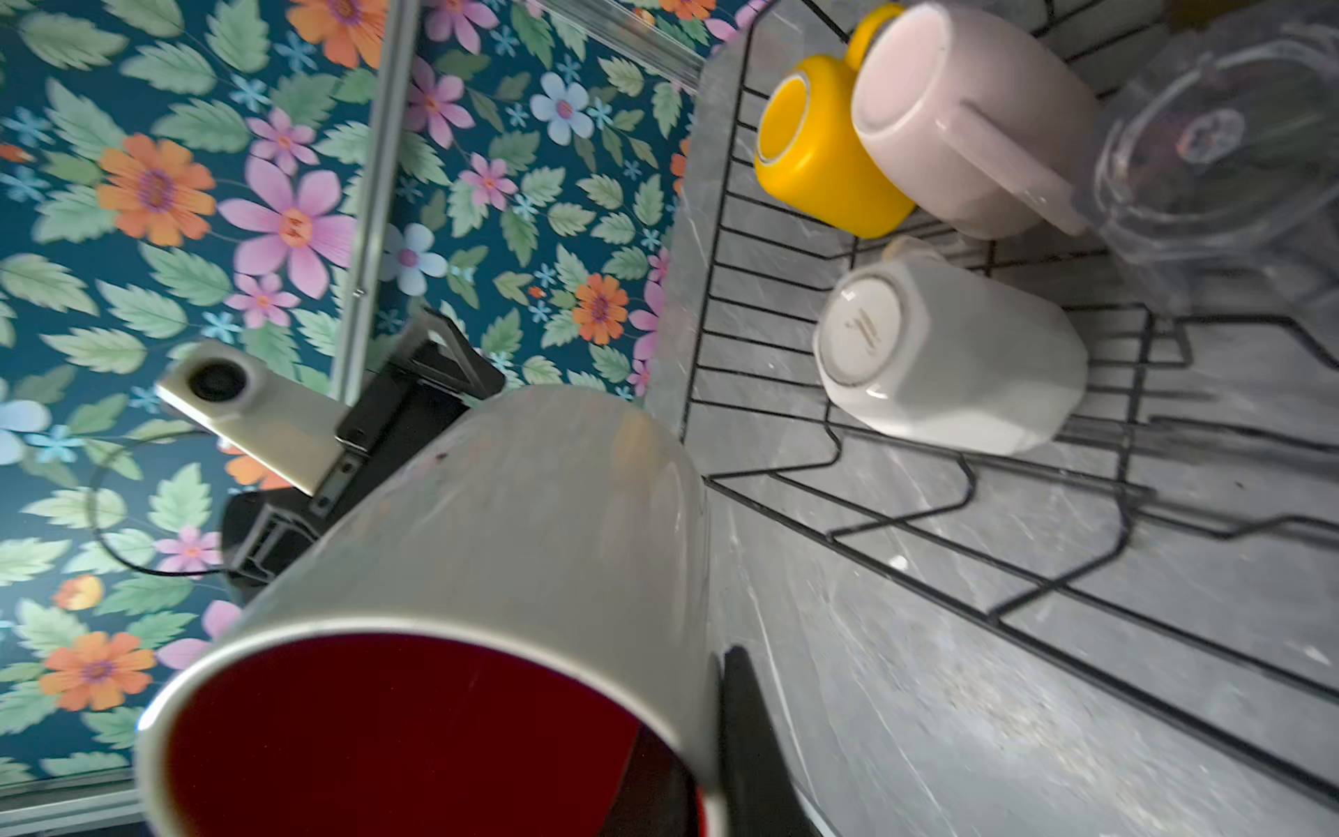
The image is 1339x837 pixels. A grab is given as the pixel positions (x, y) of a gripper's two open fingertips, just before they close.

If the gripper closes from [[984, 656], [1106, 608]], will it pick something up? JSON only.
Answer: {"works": false, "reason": "slips"}

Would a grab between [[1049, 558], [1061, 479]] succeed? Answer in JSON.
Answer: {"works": false, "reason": "misses"}

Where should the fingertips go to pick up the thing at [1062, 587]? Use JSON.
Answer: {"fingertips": [[995, 610], [1133, 570]]}

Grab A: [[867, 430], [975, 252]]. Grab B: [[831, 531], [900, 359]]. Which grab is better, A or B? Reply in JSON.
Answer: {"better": "A", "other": "finger_hits_object"}

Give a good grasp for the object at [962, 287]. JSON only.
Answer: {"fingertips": [[883, 450], [961, 244]]}

